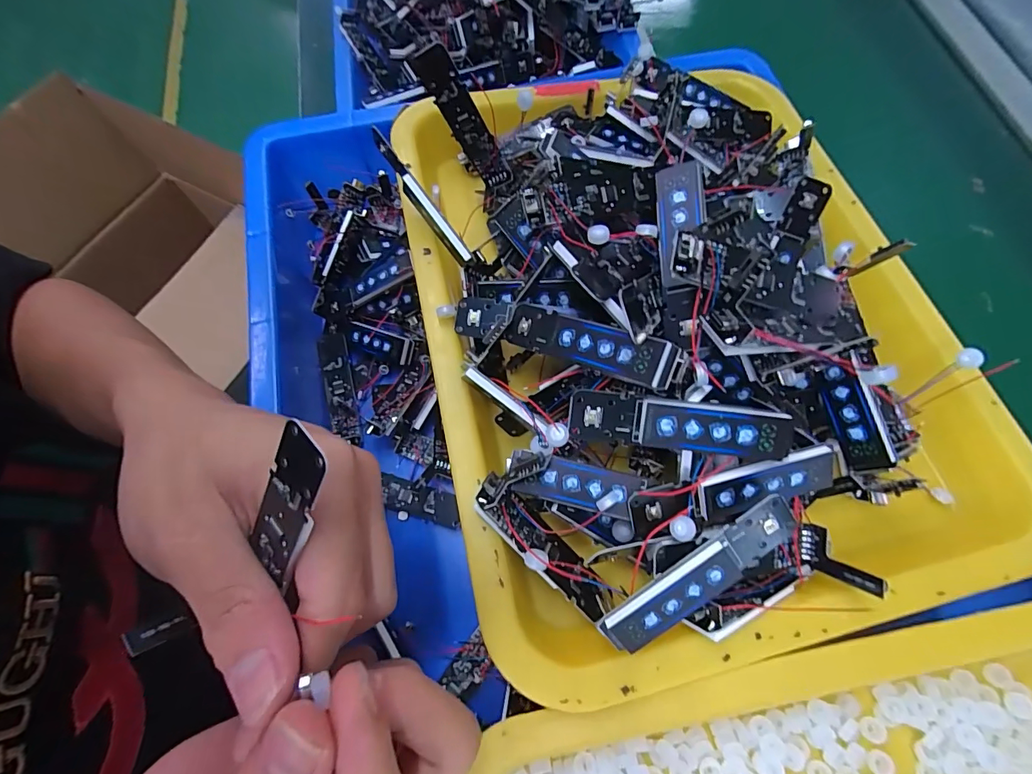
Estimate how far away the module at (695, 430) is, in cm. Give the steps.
Edges: (569, 412), (793, 440)
Real size ≈ 8.1 cm
Size in the image = √((793 - 569)² + (440 - 412)²) = 226 px
Focal length ≈ 450 px
Depth = focal length × real size / size in the image = 450 × 8.1 / 226 = 16.1 cm
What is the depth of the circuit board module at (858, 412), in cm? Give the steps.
Edges: (835, 365), (874, 470)
Real size ≈ 4.8 cm
Size in the image = √((874 - 835)² + (470 - 365)²) = 112 px
Depth = focal length × real size / size in the image = 450 × 4.8 / 112 = 19.3 cm
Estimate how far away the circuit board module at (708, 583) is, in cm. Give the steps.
Edges: (611, 643), (791, 511)
Real size ≈ 7.9 cm
Size in the image = √((791 - 611)² + (643 - 511)²) = 223 px
Depth = focal length × real size / size in the image = 450 × 7.9 / 223 = 15.9 cm
